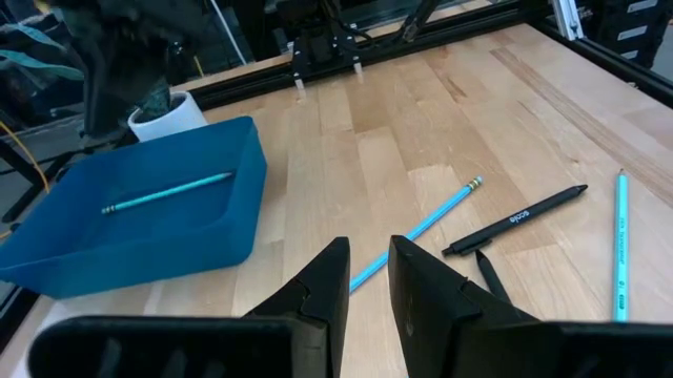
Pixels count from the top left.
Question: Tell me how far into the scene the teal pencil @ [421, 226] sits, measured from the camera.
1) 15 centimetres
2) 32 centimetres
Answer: 2

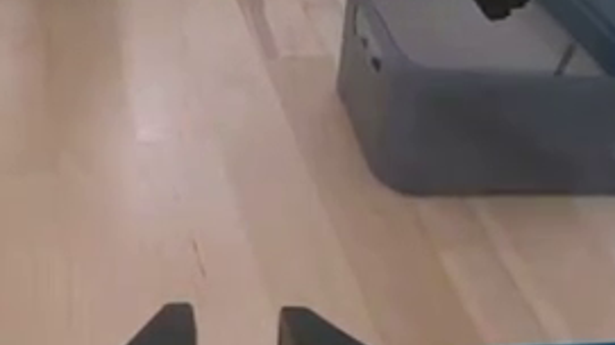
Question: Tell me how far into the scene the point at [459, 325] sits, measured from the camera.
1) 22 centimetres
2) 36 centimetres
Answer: 2

